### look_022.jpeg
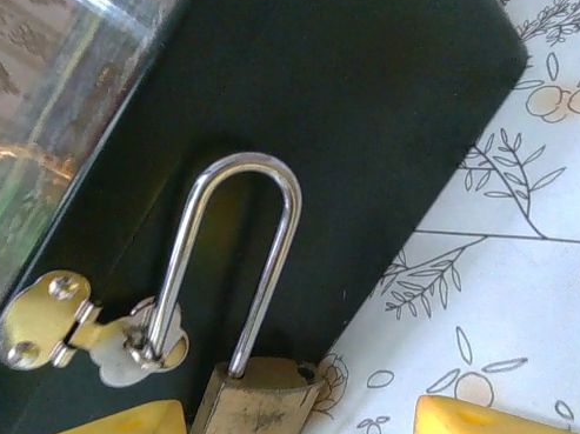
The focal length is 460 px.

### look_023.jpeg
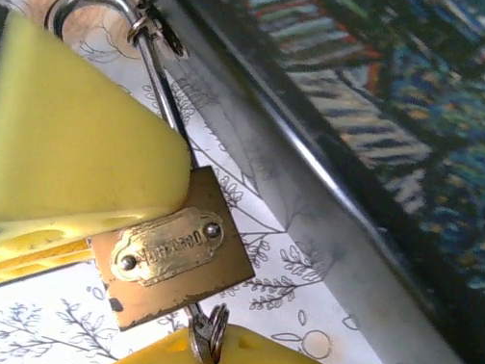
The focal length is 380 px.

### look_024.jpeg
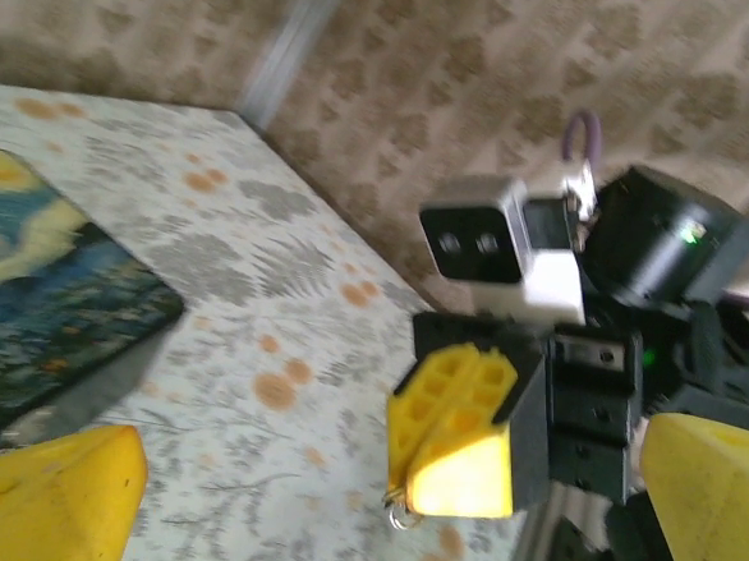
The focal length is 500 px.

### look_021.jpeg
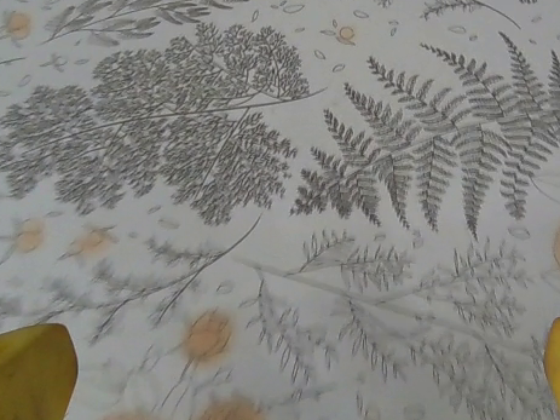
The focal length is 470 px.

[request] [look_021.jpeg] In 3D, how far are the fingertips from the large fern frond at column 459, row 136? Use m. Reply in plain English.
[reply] The gap between the jaw tips and the large fern frond at column 459, row 136 is about 0.162 m.
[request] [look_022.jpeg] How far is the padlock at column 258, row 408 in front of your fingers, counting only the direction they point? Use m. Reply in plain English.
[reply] For the fingertips to be even with the padlock at column 258, row 408, the arm must advance 0.018 m.
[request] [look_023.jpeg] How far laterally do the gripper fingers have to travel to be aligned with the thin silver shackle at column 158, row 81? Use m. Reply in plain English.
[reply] Measured sideways from the fingers, the position of the thin silver shackle at column 158, row 81 is 0.012 m to the left.
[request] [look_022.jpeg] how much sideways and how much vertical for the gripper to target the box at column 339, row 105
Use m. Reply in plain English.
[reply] Lining the jaws up with the box at column 339, row 105 requires a translation of 0.009 m to the right and 0.057 m up.
